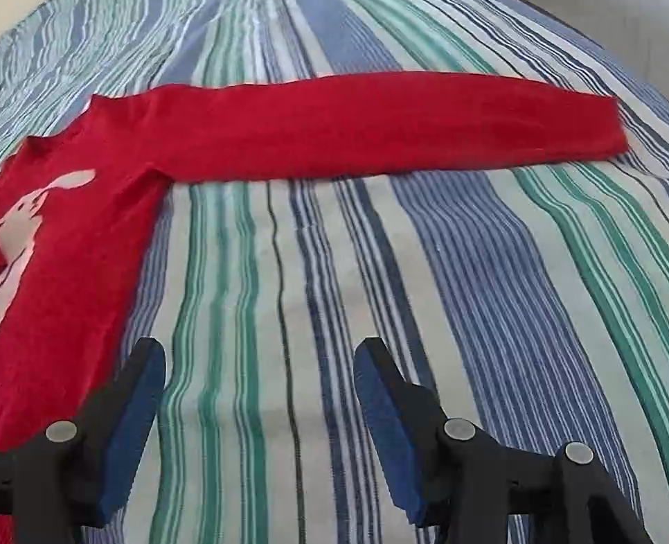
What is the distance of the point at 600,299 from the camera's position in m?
0.165

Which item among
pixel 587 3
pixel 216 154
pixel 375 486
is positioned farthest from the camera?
pixel 587 3

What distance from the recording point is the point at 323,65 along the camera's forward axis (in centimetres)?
35.0

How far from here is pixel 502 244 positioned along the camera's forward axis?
0.199 metres

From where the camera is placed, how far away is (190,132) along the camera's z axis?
342 millimetres

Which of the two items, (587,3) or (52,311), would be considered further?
(587,3)

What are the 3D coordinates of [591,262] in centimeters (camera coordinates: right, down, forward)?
(12.3, -0.2, 17.7)

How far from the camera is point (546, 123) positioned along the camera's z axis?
0.759ft

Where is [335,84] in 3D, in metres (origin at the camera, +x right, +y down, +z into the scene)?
(0.005, -0.146, 0.315)

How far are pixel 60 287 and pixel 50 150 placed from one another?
0.301 meters

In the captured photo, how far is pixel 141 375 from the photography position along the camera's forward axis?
9.5cm

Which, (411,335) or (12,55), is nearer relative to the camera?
(411,335)

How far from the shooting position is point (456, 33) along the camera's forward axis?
32.5 centimetres

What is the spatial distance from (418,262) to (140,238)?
186 millimetres

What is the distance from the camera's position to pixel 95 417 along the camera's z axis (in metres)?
0.075

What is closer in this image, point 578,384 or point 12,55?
point 578,384

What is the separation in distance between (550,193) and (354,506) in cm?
17.7

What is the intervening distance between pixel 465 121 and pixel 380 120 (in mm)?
58

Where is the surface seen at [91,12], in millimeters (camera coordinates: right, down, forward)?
(-795, -884, 1083)

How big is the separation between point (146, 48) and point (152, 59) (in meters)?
0.130

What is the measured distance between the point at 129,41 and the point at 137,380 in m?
1.037

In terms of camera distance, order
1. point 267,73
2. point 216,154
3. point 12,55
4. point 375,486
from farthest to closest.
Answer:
point 12,55 → point 267,73 → point 216,154 → point 375,486

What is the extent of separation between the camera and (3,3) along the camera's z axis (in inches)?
46.22
